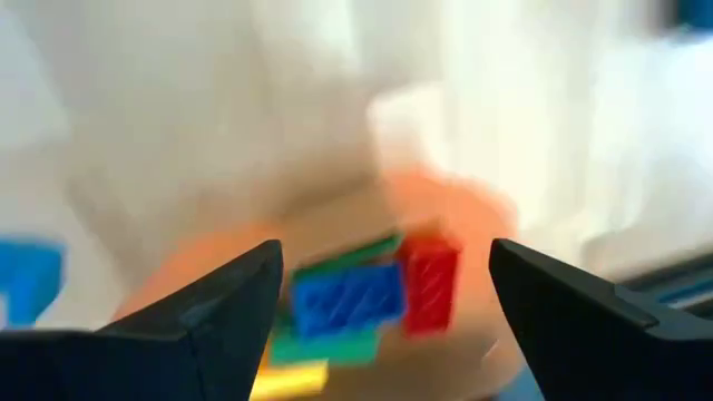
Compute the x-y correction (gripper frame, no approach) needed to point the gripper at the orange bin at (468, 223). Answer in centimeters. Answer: It's 6.3 centimetres right and 4.2 centimetres down.
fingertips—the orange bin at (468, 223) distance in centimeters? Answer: The gap is 14.4 centimetres.
